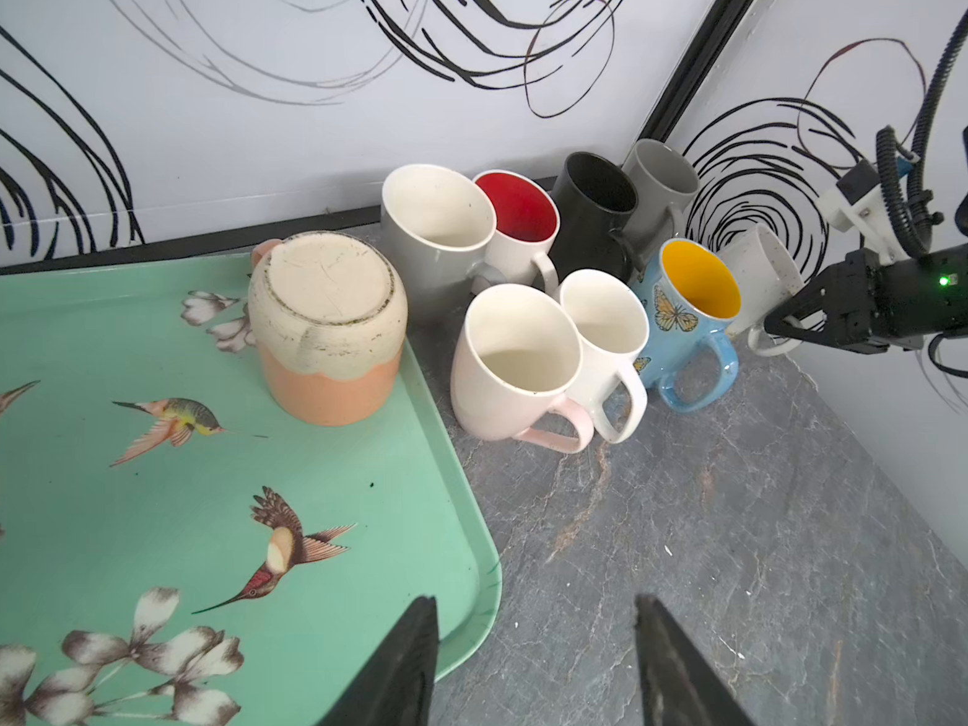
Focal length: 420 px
Query: To slide the tray near <102, 536> away from the centre of the photo, which side of it should I push, left or right?
Result: Right
Query: Suppose the robot wants the orange mug near <325, 285> dead centre in its view. Should it rotate the camera left or right?
Result: Left
